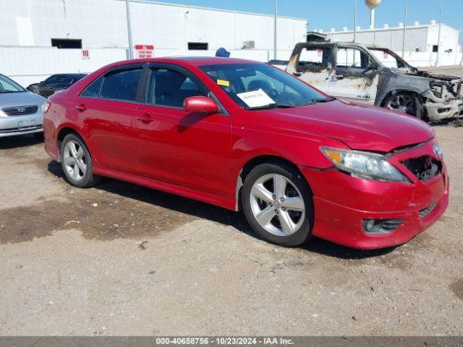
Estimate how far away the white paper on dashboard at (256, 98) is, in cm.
419.9
